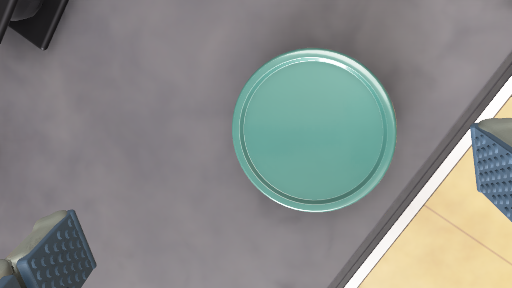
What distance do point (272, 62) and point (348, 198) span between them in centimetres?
8.6

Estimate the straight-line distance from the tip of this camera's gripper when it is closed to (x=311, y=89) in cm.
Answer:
11.0

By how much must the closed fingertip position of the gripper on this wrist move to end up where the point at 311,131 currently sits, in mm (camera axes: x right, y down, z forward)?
(26, -26, 100)

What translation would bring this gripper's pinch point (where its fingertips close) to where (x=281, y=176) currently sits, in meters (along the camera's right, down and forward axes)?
(0.010, -0.001, 0.109)

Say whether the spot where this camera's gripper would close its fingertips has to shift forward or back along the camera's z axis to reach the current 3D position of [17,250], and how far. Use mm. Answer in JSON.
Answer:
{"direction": "back", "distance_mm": 20}

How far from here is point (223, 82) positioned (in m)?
0.312

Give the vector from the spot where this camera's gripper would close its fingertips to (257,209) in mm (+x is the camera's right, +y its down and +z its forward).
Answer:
(-4, 24, 151)

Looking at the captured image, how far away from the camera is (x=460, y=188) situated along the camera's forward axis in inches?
40.47

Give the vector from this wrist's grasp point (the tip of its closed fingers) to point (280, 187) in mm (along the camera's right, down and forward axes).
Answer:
(9, 6, 110)

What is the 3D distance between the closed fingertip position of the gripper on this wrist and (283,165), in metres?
0.108

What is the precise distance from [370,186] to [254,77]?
88 mm

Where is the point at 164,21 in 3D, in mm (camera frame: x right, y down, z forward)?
(-60, -80, 316)

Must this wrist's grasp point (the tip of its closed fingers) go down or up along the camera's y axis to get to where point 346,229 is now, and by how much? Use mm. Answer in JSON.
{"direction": "down", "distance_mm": 35}

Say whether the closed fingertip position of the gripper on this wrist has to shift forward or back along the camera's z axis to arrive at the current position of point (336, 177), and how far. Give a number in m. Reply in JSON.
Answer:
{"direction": "forward", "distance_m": 0.100}

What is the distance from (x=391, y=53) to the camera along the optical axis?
281 mm

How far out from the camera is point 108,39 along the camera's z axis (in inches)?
12.97

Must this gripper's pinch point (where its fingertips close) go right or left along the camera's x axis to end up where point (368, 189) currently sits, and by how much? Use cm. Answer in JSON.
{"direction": "right", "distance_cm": 5.6}

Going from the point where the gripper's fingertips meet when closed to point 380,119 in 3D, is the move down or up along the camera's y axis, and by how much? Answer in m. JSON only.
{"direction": "up", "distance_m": 0.032}

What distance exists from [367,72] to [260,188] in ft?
0.292

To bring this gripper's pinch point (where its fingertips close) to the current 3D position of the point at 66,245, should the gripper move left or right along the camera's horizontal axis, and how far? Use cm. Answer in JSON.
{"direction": "left", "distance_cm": 6.9}
